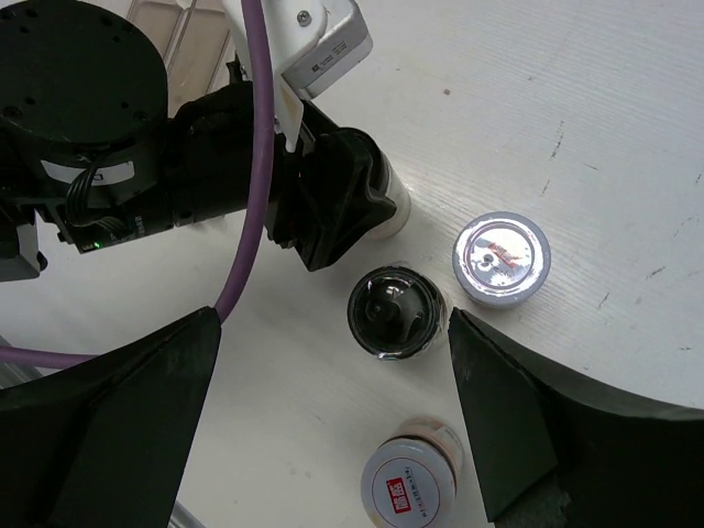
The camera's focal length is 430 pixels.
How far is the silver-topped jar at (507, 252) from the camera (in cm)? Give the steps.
Actual span ≈ 6.1 cm
Opposite edges: (464, 289), (538, 227)
Apparent span = sqrt((538 - 464)^2 + (289 - 227)^2) = 97 px
Depth = focal length * actual span / apparent span = 430 * 6.1 / 97 = 27.0 cm
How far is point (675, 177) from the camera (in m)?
0.336
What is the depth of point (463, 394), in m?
0.133
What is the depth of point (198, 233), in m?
0.466
